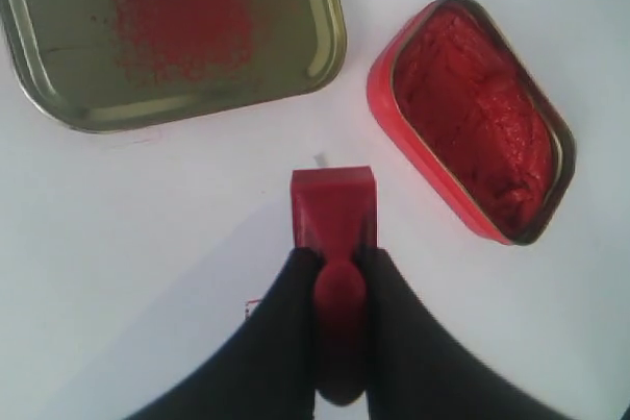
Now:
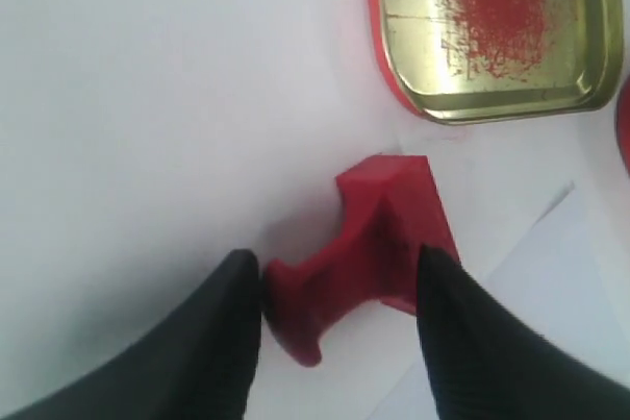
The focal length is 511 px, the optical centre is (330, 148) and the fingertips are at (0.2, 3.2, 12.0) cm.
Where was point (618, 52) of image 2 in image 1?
[342, 35]
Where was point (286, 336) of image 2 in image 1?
out of view
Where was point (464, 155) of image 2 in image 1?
[162, 153]
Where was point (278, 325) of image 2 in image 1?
out of view
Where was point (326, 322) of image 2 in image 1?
out of view
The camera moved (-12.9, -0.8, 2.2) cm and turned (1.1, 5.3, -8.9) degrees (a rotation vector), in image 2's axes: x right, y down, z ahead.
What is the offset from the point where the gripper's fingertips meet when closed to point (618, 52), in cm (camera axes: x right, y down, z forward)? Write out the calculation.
Same point in image 1: (342, 35)
Lens distortion: small
Without the rotation = (342, 35) rotated by (-1.1, -5.3, 8.9) degrees = (311, 45)
Disparity in x = 311 - 618 = -307 px
Pixels from centre = 311 - 330 = -19 px
Depth = (focal length × move right - pixels from centre × move ahead) / disparity = (511 × (-12.9) - (-19) × 2.2) / (-307) = (-6591.9 - (-41.8)) / (-307) = -6550.1 / (-307) = 21.3 cm
Right of the camera ≈ 11.8 cm
Down from the camera ≈ -3.9 cm
From the fingertips = (right, down, depth) - fingertips = (11.8, -3.9, 21.3) - (0.2, 3.2, 12.0) = (11.6, -7.1, 9.3) cm
Would closing now pinch that exact spot? no
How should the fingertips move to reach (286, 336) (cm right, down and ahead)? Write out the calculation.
Same point in image 1: out of view, so can't triangulate
Depth ≈ 12.2 cm
Right of the camera = (x - centre x) × depth / focal length = (286 - 330) × 12.2 / 511 = -1.1 cm
Down from the camera = (y - centre y) × depth / focal length = (336 - 148) × 12.2 / 511 = 4.5 cm
From the fingertips = (right, down, depth) - fingertips = (-1.1, 4.5, 12.2) - (0.2, 3.2, 12.0) = (-1.3, 1.3, 0.2) cm
Would closing now pinch that exact spot? maybe
